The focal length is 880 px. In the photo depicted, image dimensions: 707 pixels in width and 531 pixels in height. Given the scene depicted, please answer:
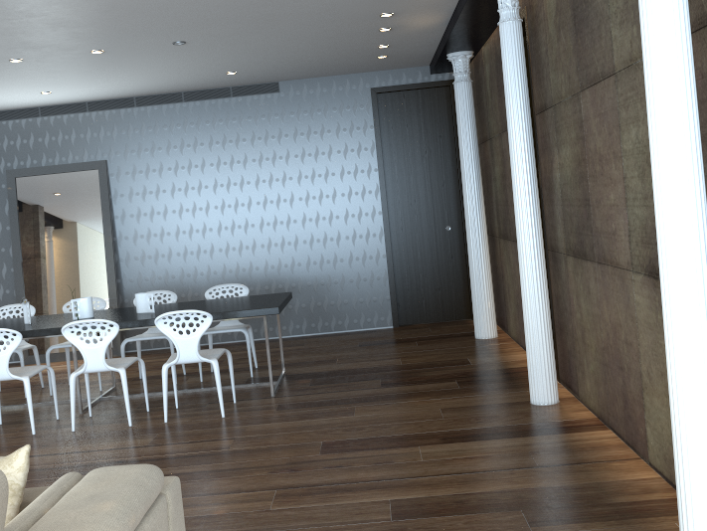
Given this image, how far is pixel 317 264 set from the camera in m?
10.4

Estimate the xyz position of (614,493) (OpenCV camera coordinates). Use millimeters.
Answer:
(1229, 1076, 4231)

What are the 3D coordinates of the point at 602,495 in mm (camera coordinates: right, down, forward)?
(1169, 1082, 4217)

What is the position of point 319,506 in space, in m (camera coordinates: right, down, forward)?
(-0.17, 1.20, 4.42)

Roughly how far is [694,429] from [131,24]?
509cm

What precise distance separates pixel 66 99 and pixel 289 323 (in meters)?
3.64

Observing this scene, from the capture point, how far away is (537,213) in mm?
5979

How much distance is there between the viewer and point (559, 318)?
21.2 feet

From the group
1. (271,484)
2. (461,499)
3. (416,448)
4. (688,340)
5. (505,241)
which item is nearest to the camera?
(688,340)

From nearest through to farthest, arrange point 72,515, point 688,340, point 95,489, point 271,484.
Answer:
point 72,515
point 95,489
point 688,340
point 271,484

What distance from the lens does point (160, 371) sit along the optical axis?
8.88 meters

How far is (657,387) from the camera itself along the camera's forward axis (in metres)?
4.31

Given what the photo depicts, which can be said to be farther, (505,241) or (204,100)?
(204,100)

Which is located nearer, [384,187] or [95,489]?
[95,489]

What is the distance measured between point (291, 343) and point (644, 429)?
5743mm

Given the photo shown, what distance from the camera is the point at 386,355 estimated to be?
8559 mm

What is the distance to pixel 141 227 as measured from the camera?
1035 centimetres

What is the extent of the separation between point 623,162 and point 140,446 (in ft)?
11.8

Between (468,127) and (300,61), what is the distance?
1.84m

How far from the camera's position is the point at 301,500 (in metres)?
4.54

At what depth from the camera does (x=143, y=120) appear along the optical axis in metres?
10.3

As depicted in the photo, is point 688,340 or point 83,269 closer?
point 688,340

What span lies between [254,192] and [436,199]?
2138mm
